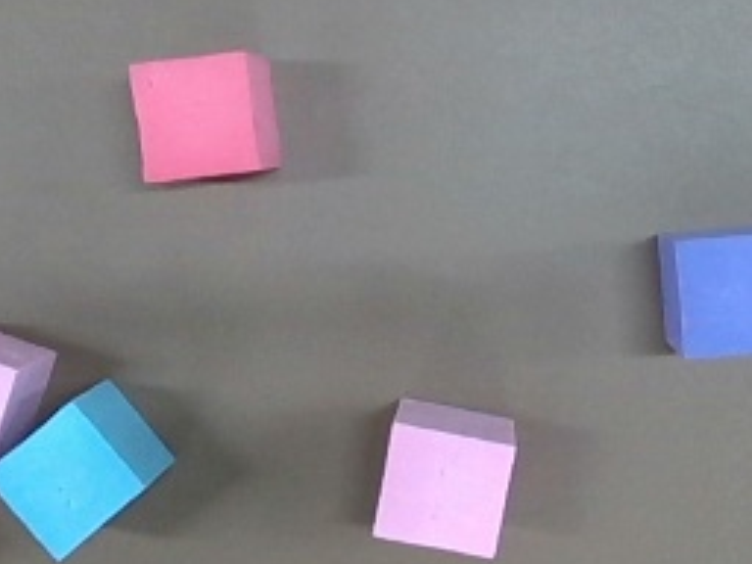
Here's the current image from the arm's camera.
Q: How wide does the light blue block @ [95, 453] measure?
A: 7.8 centimetres
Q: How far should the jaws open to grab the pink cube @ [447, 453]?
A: Looks like 6.0 centimetres.
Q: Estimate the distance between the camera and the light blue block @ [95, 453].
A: Roughly 57.0 centimetres from the viewpoint.
